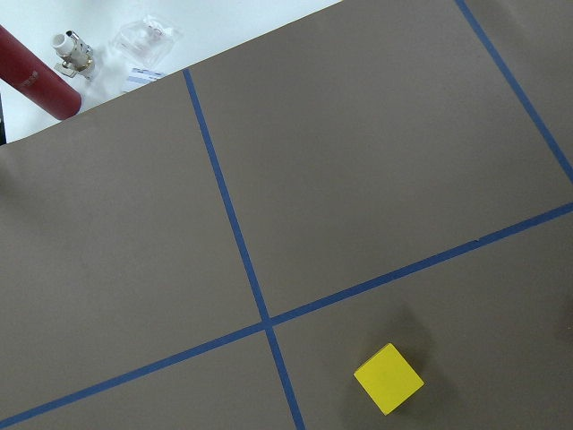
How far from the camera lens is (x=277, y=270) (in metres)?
0.525

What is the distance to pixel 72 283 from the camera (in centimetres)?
57.1

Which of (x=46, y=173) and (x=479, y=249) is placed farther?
(x=46, y=173)

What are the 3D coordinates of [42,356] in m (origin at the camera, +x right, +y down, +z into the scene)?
(-0.323, 0.185, 0.549)

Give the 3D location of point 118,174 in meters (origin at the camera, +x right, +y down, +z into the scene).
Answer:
(-0.246, -0.062, 0.608)

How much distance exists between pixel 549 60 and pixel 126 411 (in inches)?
27.38

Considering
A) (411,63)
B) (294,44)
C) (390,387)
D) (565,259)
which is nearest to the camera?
(390,387)

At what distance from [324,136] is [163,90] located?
0.867 feet

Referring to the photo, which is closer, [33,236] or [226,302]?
[226,302]

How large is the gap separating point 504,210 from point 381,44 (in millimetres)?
284

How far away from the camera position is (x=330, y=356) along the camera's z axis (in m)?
0.484

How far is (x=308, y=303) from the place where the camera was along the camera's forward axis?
0.506 meters

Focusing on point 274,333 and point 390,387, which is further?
point 274,333

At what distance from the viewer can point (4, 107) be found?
791mm

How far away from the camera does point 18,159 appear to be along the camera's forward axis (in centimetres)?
65.1

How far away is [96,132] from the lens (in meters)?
0.637

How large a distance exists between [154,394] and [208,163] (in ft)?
1.008

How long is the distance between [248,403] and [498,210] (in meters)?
0.373

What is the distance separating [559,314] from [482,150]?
0.682 ft

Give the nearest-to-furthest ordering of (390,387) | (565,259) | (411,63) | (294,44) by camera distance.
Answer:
(390,387), (565,259), (411,63), (294,44)

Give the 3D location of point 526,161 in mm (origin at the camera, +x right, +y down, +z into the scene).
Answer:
(293, -67, 505)

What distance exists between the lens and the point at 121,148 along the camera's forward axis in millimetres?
621

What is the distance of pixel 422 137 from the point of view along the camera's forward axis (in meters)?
0.539
